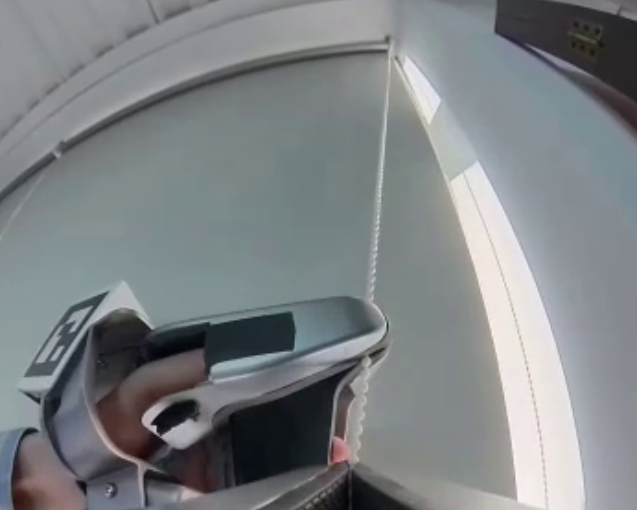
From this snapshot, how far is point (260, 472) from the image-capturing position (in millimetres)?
106

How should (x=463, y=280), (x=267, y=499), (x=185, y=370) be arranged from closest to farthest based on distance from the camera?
(x=267, y=499) < (x=185, y=370) < (x=463, y=280)

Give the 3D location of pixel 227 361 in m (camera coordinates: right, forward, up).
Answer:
(-0.036, 0.101, -0.040)

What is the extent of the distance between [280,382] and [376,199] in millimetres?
459

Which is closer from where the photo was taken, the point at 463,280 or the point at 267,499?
the point at 267,499

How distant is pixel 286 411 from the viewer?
0.123m

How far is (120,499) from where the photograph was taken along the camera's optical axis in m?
0.065

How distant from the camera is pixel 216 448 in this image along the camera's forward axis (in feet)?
0.376

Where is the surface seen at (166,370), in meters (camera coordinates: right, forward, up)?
(-0.064, 0.103, -0.045)

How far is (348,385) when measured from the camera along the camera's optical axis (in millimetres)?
125

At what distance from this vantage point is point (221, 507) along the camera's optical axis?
0.058 metres

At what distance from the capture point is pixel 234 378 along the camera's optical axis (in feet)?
0.326

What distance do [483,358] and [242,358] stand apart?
328mm

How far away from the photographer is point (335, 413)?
4.69 inches

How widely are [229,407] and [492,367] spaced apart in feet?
1.078

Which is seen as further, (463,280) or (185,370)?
(463,280)

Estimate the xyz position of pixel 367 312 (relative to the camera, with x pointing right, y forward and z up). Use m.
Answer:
(0.021, 0.115, -0.024)

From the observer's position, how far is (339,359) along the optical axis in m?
0.108

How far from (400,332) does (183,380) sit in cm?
31.5

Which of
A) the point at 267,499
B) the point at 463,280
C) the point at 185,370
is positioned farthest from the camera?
the point at 463,280

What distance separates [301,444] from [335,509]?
43mm

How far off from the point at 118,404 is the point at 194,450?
4.5 centimetres
